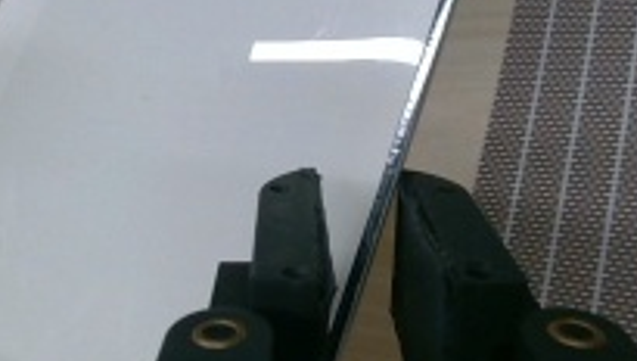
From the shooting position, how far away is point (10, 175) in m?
0.169

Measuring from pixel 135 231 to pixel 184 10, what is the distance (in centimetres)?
5.8

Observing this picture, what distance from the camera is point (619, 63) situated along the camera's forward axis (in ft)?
0.659

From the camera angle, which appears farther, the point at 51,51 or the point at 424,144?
the point at 424,144

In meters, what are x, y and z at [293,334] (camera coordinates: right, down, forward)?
(-0.003, 0.017, 0.073)

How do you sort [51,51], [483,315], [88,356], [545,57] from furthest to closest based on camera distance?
[545,57], [51,51], [88,356], [483,315]

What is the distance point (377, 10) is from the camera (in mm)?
139

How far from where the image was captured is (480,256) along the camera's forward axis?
0.252ft

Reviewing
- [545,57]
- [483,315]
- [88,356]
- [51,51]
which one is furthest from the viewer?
[545,57]

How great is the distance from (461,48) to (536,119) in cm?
3.8

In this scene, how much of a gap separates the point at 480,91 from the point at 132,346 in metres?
0.136

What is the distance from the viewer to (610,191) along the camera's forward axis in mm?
188

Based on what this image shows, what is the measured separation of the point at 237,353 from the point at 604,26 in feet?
0.595

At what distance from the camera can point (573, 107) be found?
7.93 inches

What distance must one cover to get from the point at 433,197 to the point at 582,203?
11.4cm

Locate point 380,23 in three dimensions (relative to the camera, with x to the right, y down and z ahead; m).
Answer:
(0.013, -0.032, 0.137)

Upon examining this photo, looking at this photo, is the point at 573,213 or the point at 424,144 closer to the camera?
the point at 573,213

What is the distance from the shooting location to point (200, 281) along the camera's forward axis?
12.9 centimetres

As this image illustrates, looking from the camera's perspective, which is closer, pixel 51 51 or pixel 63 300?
pixel 63 300

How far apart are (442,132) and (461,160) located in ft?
0.040

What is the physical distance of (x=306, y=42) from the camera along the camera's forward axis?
146 millimetres

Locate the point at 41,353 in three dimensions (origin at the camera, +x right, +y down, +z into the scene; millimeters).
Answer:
(-60, 38, 145)

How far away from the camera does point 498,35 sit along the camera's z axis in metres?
0.221
